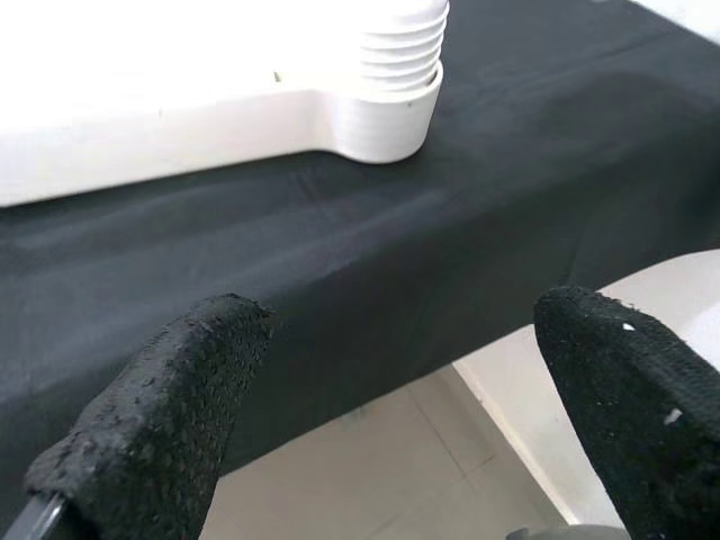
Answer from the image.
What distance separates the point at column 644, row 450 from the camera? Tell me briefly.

Approximately 66 mm.

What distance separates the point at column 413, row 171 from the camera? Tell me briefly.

Approximately 247 mm.

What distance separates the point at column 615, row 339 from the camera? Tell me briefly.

Approximately 75 mm.

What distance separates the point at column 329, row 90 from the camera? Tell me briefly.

Approximately 220 mm.

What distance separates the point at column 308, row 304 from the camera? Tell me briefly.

Approximately 208 mm.

